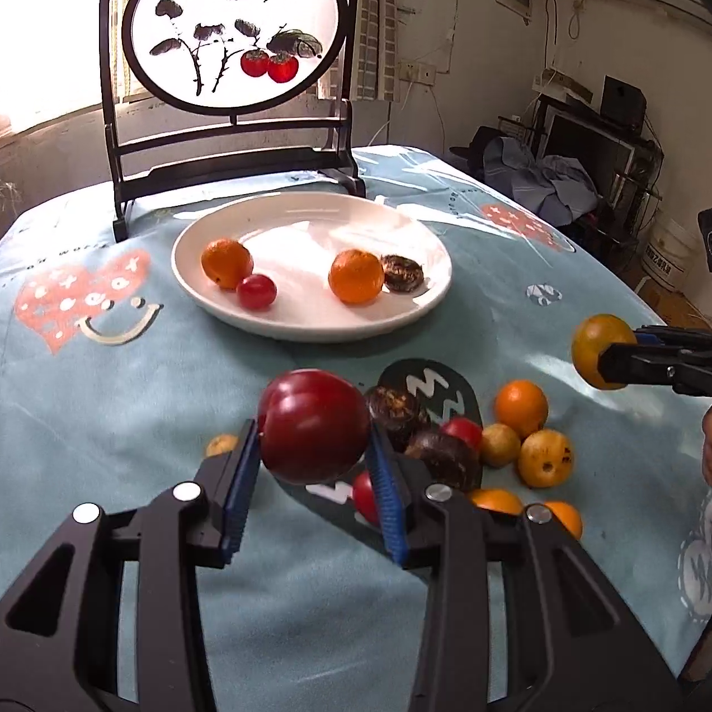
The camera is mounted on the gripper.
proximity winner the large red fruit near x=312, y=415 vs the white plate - the large red fruit
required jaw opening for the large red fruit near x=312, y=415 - 0.04 m
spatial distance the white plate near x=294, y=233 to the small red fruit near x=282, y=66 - 0.25 m
